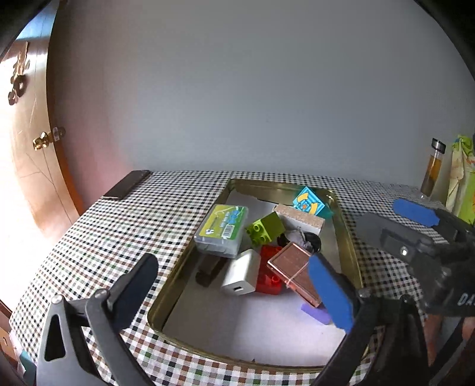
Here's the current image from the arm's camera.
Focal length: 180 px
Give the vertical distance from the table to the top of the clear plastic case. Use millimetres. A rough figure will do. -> Its top is 55 millimetres up.
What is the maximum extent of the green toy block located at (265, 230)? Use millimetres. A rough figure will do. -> It's about 45 millimetres long.
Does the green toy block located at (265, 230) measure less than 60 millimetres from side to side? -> Yes.
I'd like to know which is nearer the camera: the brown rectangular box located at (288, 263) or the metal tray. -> The brown rectangular box, I think.
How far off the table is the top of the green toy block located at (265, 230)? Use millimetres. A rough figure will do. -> It reaches 55 millimetres.
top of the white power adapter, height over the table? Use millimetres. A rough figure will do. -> Its top is 38 millimetres up.
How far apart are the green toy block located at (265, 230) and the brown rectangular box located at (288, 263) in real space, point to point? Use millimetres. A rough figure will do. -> About 52 millimetres, straight-line.
